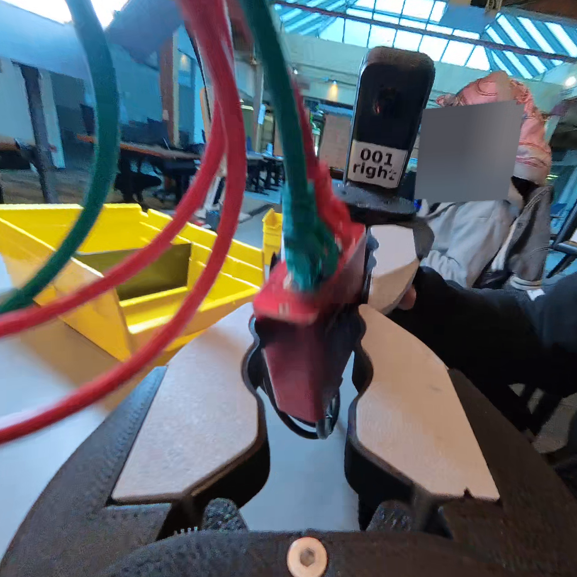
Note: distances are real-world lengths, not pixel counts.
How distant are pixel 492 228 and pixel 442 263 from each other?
15.1cm

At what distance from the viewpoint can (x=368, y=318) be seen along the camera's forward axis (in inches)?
4.45

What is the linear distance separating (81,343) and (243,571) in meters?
0.410

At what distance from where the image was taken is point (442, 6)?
4955mm

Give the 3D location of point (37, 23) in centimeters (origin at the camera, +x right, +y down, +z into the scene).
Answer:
(-40.0, -41.6, 63.9)

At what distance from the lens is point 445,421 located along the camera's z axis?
0.071 meters

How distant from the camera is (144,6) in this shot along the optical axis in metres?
0.650

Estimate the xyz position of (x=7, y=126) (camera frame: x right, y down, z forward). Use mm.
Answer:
(-3544, -1961, 4868)

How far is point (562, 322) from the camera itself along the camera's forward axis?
1.105 feet

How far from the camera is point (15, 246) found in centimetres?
42.2

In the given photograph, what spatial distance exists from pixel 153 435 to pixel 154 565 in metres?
0.029

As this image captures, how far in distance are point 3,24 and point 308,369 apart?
77.9cm

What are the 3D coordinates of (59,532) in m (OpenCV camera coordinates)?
(-0.038, 0.042, 0.054)

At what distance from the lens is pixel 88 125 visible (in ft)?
11.123

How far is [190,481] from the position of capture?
0.061m

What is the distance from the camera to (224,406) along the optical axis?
0.259ft
